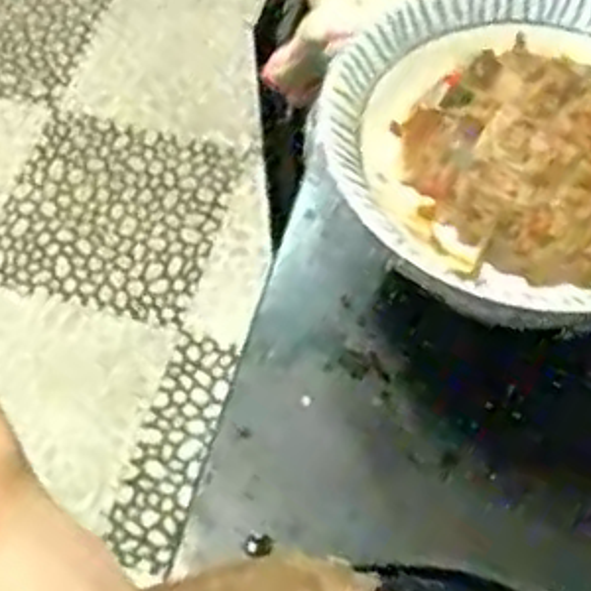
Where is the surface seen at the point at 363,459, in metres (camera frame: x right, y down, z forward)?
(0.030, 0.072, 0.503)

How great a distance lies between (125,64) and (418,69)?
1.229 meters

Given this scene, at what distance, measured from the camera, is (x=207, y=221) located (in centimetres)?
149.2

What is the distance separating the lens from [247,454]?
1.646 ft

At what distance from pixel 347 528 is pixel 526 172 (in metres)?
0.171

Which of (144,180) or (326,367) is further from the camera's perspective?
(144,180)

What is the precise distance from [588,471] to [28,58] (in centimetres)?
134.0

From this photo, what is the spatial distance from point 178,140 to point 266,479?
1.107 meters

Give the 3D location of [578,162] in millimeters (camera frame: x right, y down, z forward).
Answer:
(120, -57, 472)

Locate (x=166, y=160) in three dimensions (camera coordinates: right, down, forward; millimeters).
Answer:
(-180, -188, 1543)

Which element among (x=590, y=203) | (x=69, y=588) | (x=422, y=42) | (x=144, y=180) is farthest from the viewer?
(x=144, y=180)

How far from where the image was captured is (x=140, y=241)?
1485 mm

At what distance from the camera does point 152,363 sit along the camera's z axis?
1.395m

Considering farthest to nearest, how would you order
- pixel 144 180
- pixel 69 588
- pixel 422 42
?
pixel 144 180, pixel 422 42, pixel 69 588

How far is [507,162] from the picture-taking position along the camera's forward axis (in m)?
0.474

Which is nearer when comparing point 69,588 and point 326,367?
point 69,588

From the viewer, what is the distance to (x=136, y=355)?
4.594 feet

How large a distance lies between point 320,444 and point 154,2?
133.2cm

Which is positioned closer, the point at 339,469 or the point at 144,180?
the point at 339,469

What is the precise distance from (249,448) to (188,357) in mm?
905

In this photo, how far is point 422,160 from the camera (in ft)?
1.581

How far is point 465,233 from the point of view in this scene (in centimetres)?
46.5

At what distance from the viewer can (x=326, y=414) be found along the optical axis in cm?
51.0
